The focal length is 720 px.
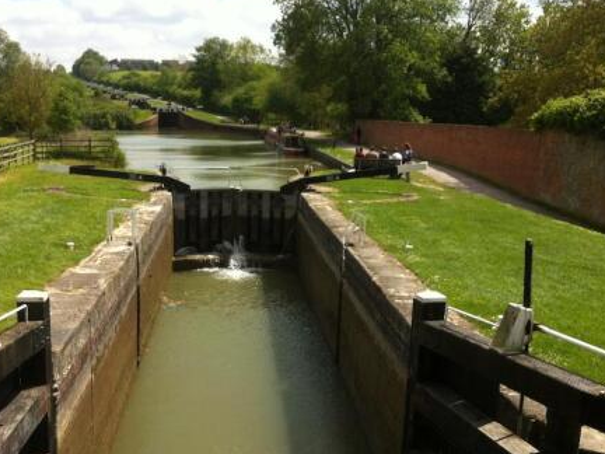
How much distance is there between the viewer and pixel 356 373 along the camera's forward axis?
10622 millimetres

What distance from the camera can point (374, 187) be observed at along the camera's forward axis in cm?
2259

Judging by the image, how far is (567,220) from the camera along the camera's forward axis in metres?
20.1

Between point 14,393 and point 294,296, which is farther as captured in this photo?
point 294,296

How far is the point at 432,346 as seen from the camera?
679 cm

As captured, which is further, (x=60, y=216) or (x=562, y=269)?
(x=60, y=216)

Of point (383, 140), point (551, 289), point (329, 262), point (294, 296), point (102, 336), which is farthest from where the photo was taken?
point (383, 140)

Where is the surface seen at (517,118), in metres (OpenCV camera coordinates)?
(9.46, -4.78, 32.44)

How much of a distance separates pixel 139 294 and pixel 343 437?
4.76 metres

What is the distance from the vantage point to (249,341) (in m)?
13.2

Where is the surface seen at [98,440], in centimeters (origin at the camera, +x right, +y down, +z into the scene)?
(-241, 252, 843)

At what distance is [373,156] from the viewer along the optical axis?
25.9m

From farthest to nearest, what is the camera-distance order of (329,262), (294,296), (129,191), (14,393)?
1. (129,191)
2. (294,296)
3. (329,262)
4. (14,393)

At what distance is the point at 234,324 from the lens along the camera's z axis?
14139 millimetres

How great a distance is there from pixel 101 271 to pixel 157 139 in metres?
66.9

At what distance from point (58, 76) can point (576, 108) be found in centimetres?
3491

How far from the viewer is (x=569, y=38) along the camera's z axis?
2905 cm

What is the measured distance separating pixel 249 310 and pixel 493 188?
1416 centimetres

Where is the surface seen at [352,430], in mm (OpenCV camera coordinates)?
(682, 2801, 9930)

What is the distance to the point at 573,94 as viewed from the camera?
2909 cm

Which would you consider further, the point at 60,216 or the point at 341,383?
the point at 60,216

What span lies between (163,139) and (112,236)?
63710 millimetres

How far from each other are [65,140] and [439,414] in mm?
32820
